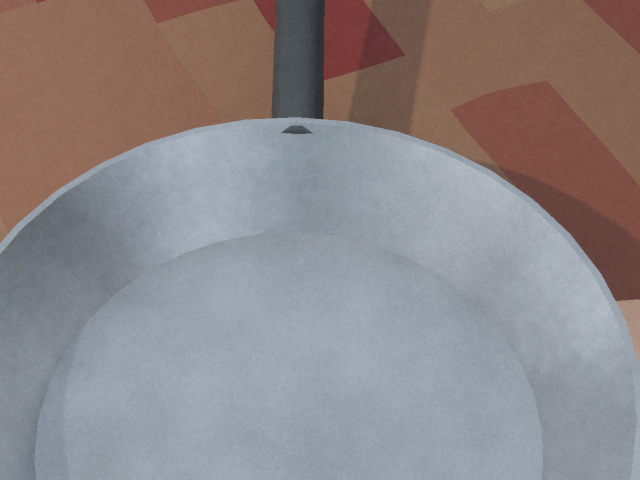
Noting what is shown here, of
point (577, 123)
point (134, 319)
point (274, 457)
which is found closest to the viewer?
point (274, 457)

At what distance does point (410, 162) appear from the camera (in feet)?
1.50

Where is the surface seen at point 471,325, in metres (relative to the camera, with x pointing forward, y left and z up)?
(0.447, -0.060, -0.034)

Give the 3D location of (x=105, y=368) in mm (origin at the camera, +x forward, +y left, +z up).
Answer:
(431, 82, -49)

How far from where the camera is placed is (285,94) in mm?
469

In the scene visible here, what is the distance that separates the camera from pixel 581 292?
0.41 m

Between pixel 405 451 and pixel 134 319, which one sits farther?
pixel 134 319

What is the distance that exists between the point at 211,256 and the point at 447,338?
0.338 ft

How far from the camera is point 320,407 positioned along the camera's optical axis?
422 mm

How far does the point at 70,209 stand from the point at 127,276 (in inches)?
1.50

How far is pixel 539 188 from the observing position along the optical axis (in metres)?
0.50

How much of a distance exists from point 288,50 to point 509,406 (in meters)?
0.17

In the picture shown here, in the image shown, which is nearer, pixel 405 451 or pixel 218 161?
pixel 405 451

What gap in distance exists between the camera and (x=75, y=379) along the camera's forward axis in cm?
42.8

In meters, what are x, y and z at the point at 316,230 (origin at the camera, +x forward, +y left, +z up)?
(0.475, 0.001, 0.004)

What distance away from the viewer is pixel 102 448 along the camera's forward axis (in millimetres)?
409

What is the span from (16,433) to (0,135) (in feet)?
0.55

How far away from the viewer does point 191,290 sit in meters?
0.46

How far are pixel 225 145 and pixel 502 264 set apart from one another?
0.398 feet

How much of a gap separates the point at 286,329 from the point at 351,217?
2.29 inches

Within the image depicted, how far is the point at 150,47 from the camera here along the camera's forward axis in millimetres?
558

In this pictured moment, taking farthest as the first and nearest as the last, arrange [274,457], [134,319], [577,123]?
[577,123]
[134,319]
[274,457]
